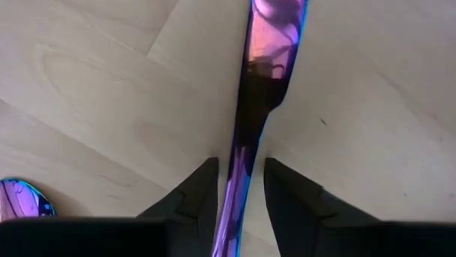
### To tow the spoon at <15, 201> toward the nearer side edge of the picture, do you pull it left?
Yes

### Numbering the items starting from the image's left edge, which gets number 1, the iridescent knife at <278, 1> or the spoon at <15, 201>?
The spoon

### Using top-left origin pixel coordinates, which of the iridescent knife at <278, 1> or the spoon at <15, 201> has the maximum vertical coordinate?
The spoon

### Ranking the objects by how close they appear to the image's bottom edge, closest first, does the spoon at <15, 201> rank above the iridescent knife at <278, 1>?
Yes

